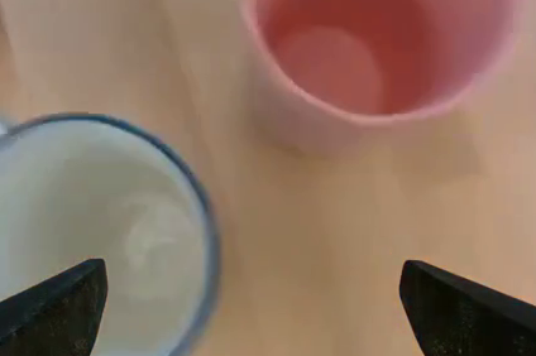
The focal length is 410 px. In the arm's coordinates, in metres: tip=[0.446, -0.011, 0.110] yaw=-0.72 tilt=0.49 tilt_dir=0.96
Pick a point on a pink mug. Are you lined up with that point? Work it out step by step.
Pink mug: at (374, 48)
Spot straight below the gripper: (246, 267)
Error right in the image ≈ 0.070 m
Error up in the image ≈ 0.116 m
Image right, in the arm's axes = (cos(yaw), sin(yaw)) = (cos(-0.72), sin(-0.72)) = (0.752, -0.659)
Image up, in the arm's axes = (-sin(yaw), cos(yaw)) = (0.659, 0.752)
Move = error right × image right + error up × image up = 0.070 × (0.752, -0.659) + 0.116 × (0.659, 0.752) = (0.129, 0.041) m
Goal = tip + move = (0.446, -0.011) + (0.129, 0.041) = (0.575, 0.030) m
Distance to move = √(0.129² + 0.041²) = 0.135 m
Lined up (within 0.02 m)? 0.135 ≥ 0.02, so no
